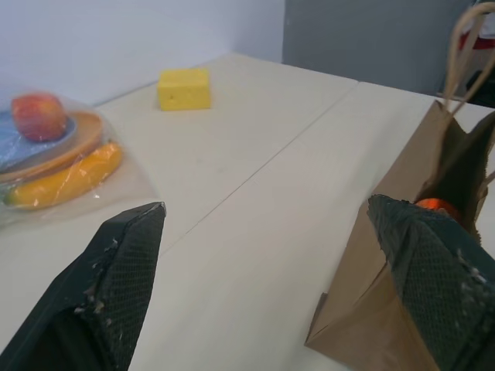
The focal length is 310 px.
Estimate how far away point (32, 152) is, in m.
0.392
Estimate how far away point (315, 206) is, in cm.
38.6
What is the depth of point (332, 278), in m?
0.308
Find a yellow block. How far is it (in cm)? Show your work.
Location: (182, 88)
Opposite edges: (157, 90), (208, 88)
Apparent size = sqrt((208 - 157)^2 + (90 - 88)^2) = 51 px
Physical size ≈ 9.6 cm
Distance = focal length * physical size / apparent size = 310 * 9.6 / 51 = 58.4 cm
